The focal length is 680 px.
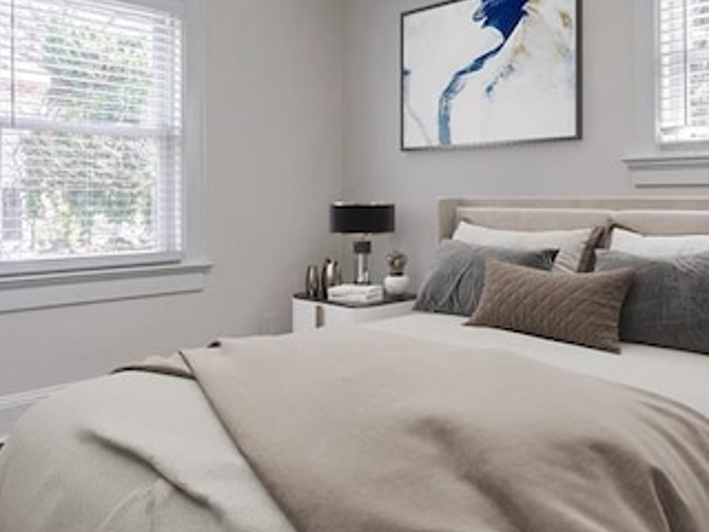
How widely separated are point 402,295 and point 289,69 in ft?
5.48

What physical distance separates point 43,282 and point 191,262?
2.57 feet

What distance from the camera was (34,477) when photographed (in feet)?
6.05

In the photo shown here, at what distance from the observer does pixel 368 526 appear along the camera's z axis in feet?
3.93

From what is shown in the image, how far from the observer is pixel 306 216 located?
4.60m

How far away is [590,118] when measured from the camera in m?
3.25

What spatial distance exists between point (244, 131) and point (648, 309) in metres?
2.73

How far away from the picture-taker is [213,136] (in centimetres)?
408

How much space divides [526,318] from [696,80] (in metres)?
1.38

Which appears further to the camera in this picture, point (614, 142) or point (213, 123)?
point (213, 123)

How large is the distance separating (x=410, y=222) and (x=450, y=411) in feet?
9.34

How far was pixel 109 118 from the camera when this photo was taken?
12.2 feet

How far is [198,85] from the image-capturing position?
3985 millimetres

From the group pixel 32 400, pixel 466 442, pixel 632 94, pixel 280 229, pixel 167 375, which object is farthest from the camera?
pixel 280 229

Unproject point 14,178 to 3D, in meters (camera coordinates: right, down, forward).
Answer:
(-1.63, -0.44, 3.47)

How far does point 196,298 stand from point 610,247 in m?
2.41

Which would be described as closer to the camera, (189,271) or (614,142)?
(614,142)

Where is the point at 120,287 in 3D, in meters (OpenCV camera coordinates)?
(-1.24, 0.10, 3.85)

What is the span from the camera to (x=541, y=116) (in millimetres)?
3448

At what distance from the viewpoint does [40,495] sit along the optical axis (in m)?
1.79

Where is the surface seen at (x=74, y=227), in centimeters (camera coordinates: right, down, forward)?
(-143, -22, 368)

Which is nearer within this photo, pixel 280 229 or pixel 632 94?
pixel 632 94

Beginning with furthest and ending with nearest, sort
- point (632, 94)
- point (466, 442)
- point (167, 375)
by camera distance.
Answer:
1. point (632, 94)
2. point (167, 375)
3. point (466, 442)
